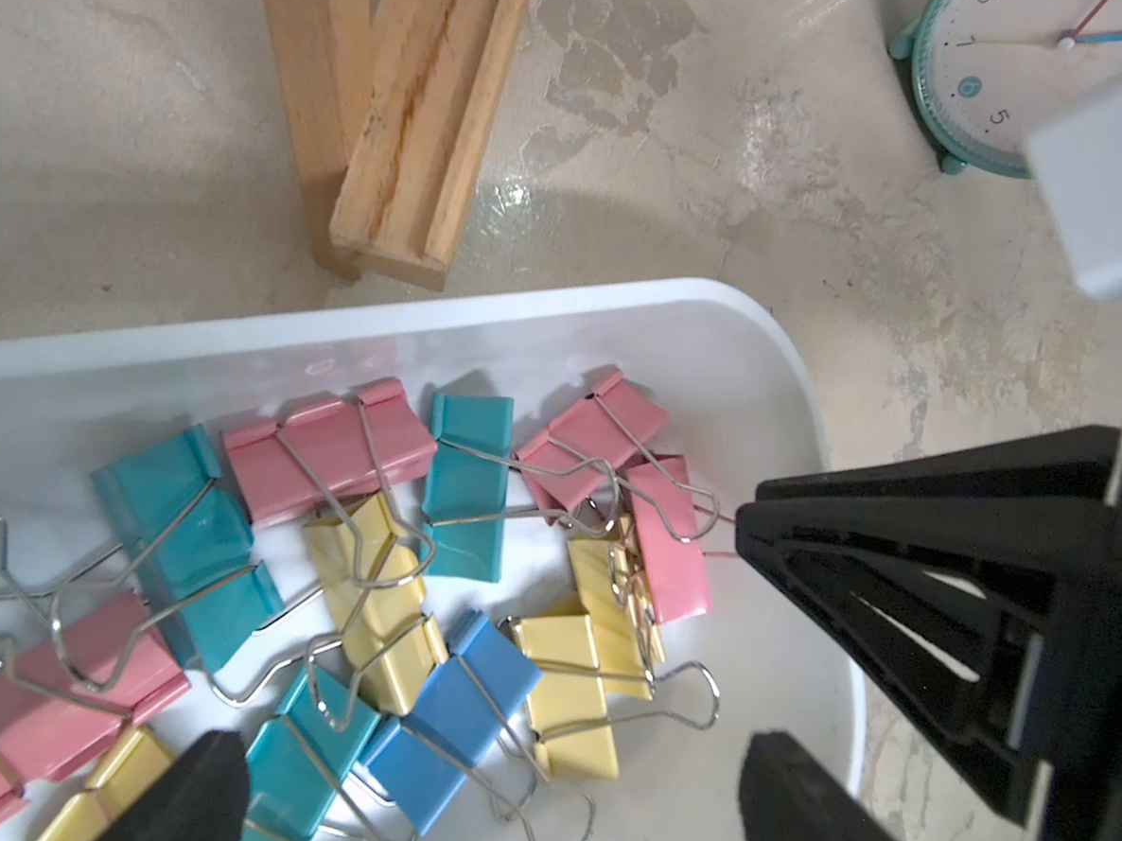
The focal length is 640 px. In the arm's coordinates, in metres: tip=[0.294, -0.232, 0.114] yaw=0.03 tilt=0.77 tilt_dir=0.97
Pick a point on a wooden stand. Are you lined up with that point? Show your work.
Wooden stand: pixel (410, 97)
Spot straight below the gripper: (344, 645)
Error right in the image ≈ 0.000 m
Error up in the image ≈ 0.122 m
Image right, in the arm's axes = (cos(yaw), sin(yaw)) = (cos(0.03), sin(0.03)) = (1.000, 0.030)
Image up, in the arm's axes = (-sin(yaw), cos(yaw)) = (-0.030, 1.000)
Move = error right · image right + error up · image up = 0.000 · (1.000, 0.030) + 0.122 · (-0.030, 1.000) = (-0.004, 0.122) m
New position = tip + move = (0.294, -0.232) + (-0.004, 0.122) = (0.290, -0.110) m
Distance to move = √((-0.004)² + 0.122²) = 0.122 m
Lined up (within 0.02 m)? 0.122 ≥ 0.02, so no
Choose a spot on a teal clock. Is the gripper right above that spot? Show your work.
Teal clock: pixel (1078, 17)
Spot straight below the gripper: (344, 645)
Error right in the image ≈ 0.303 m
Error up in the image ≈ 0.233 m
Image right, in the arm's axes = (cos(yaw), sin(yaw)) = (cos(0.03), sin(0.03)) = (1.000, 0.030)
Image up, in the arm's axes = (-sin(yaw), cos(yaw)) = (-0.030, 1.000)
Move = error right · image right + error up · image up = 0.303 · (1.000, 0.030) + 0.233 · (-0.030, 1.000) = (0.296, 0.242) m
New position = tip + move = (0.294, -0.232) + (0.296, 0.242) = (0.590, 0.010) m
Distance to move = √(0.296² + 0.242²) = 0.382 m
Lined up (within 0.02 m)? 0.382 ≥ 0.02, so no
